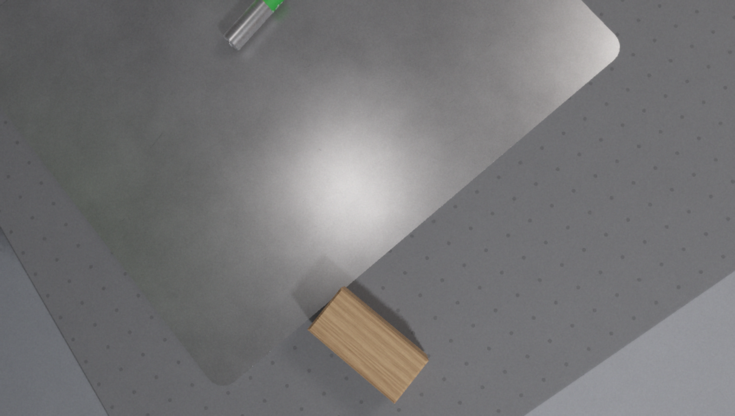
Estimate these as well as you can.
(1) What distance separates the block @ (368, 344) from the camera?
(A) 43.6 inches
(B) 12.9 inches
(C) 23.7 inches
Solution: B
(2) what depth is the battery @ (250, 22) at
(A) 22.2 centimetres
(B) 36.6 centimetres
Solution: B
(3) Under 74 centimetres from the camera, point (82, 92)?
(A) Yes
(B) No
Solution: A
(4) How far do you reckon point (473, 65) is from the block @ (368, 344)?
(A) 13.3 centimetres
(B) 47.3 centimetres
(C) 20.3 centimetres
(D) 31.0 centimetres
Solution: C
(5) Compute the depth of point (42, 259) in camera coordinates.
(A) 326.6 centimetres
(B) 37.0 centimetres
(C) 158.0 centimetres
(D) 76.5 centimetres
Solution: B
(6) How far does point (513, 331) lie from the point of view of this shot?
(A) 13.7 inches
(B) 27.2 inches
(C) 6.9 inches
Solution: A
